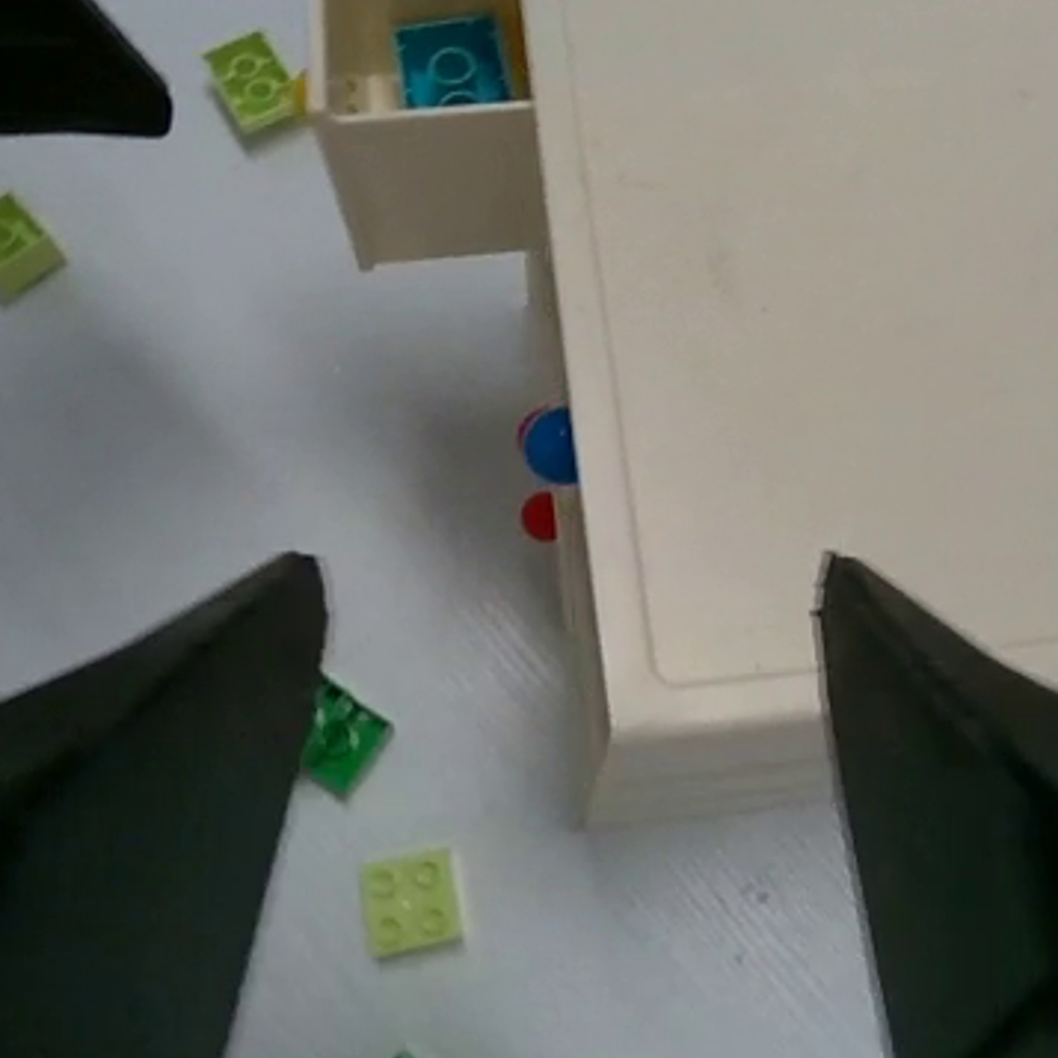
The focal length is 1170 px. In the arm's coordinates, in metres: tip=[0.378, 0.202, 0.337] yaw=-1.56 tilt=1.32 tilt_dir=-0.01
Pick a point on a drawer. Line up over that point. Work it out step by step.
Drawer: pixel (431, 182)
Going straight down, the gripper lands at: (547, 848)
Error right in the picture ~ -0.037 m
Error up in the picture ~ 0.144 m
Picture right, in the arm's axes = (cos(yaw), sin(yaw)) = (cos(-1.56), sin(-1.56)) = (0.011, -1.000)
Picture up, in the arm's axes = (-sin(yaw), cos(yaw)) = (1.000, 0.011)
Move = error right * picture right + error up * picture up = -0.037 * (0.011, -1.000) + 0.144 * (1.000, 0.011) = (0.144, 0.039) m
Target = tip + move = (0.378, 0.202) + (0.144, 0.039) = (0.522, 0.241) m
Length of the move = sqrt(0.144**2 + 0.039**2) = 0.149 m
Lined up before the move (within 0.02 m)? 0.149 >= 0.02, so no
